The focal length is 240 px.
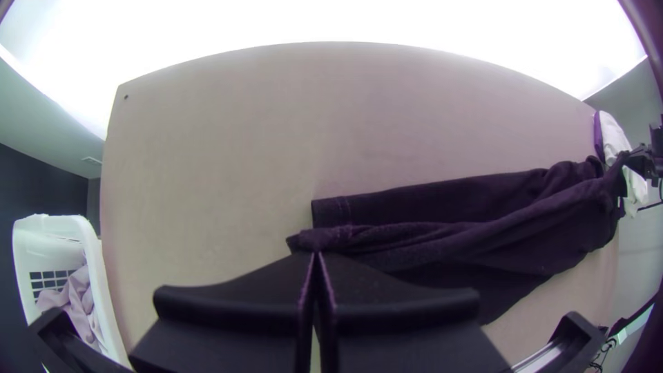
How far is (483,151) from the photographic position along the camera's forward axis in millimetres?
213

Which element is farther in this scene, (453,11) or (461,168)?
(453,11)

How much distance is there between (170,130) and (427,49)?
30.6 centimetres

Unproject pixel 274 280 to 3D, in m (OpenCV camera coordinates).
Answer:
(-0.011, 0.025, 0.063)

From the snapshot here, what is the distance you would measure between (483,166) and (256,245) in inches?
9.51

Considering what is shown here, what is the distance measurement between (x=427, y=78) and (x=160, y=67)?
31.1 centimetres

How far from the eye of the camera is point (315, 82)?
212 millimetres

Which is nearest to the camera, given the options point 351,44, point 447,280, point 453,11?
point 447,280

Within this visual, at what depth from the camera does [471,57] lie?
0.24 metres

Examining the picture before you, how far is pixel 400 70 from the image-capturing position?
0.22 meters

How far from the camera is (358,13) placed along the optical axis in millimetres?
276

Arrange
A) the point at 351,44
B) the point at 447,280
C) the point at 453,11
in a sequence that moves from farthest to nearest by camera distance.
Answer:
the point at 453,11
the point at 351,44
the point at 447,280

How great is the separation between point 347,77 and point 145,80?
232 mm

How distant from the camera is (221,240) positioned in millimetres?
182

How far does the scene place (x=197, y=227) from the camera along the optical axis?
0.18 meters

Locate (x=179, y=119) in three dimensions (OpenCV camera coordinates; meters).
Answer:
(-0.132, -0.070, 0.198)

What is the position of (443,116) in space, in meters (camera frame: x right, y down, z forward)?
(0.135, -0.079, 0.216)

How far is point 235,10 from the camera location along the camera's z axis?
0.27m

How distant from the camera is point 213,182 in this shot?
0.19 metres

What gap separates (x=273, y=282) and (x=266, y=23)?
0.33 m

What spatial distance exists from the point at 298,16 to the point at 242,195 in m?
0.26

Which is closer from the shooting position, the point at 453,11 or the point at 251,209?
the point at 251,209
